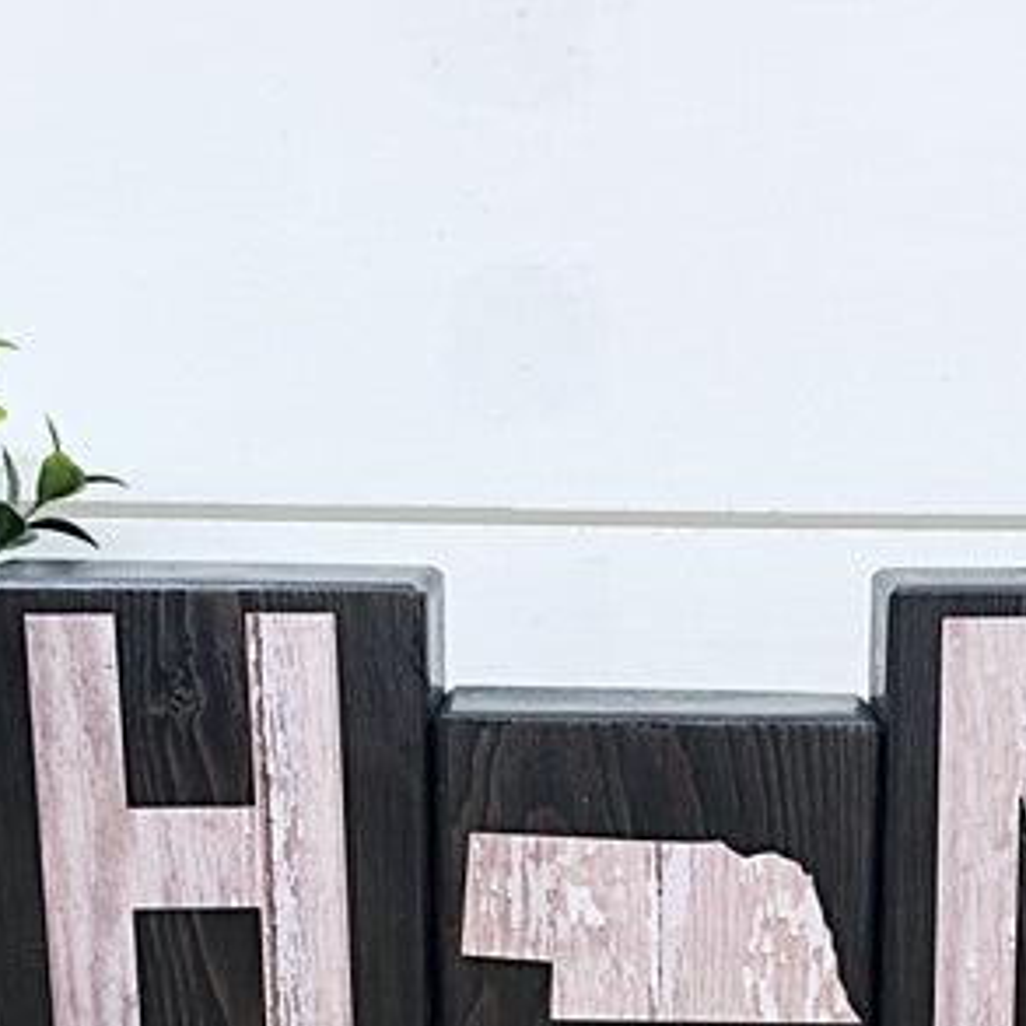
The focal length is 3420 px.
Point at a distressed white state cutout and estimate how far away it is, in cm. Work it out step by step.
Position in the image: (656, 929)
Endpoints: (467, 891), (842, 978)
Size in the image = √((842 - 467)² + (978 - 891)²) = 385 px
Actual size ≈ 7.8 cm
Depth = focal length × actual size / size in the image = 3420 × 7.8 / 385 = 69.3 cm
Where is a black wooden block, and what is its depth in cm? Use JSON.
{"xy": [197, 856], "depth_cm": 68.6}
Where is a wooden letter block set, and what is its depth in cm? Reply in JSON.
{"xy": [817, 887], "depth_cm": 69.5}
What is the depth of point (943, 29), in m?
0.750
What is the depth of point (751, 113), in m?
0.752
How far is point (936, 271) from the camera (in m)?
0.760
